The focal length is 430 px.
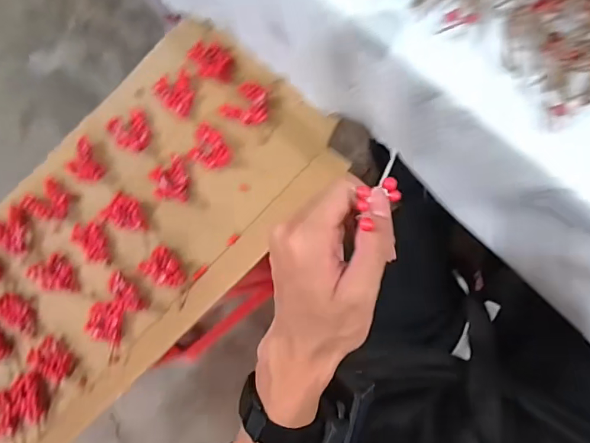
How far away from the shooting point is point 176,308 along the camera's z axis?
0.582 m

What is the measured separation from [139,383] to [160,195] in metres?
0.668

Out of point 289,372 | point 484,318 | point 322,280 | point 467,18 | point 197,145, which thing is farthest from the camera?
point 197,145

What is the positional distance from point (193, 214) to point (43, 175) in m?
0.216

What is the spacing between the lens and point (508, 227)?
1.314 ft

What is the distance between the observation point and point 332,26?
0.354 metres

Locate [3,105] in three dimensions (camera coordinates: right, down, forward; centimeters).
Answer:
(-80.3, -31.9, 121.2)

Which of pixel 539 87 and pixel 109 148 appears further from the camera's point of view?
pixel 109 148

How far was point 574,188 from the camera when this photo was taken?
29.8cm

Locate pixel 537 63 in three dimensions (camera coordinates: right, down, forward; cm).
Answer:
(17.1, -11.2, 30.5)

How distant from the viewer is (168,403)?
109.0 cm

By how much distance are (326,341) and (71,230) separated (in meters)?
0.479

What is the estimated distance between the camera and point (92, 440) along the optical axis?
107.4 centimetres

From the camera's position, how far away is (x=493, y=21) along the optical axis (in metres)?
0.309

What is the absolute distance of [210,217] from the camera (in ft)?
1.937

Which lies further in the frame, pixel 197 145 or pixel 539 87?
pixel 197 145

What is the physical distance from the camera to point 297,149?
23.59 inches

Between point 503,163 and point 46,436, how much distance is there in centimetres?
65.6

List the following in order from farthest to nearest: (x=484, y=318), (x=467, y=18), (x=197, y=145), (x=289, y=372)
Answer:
1. (x=197, y=145)
2. (x=484, y=318)
3. (x=467, y=18)
4. (x=289, y=372)

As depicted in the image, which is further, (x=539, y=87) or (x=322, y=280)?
(x=539, y=87)

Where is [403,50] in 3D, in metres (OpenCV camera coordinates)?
(0.080, -0.127, 0.320)

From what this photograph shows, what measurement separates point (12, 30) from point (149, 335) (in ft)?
3.537

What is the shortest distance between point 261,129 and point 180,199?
144mm
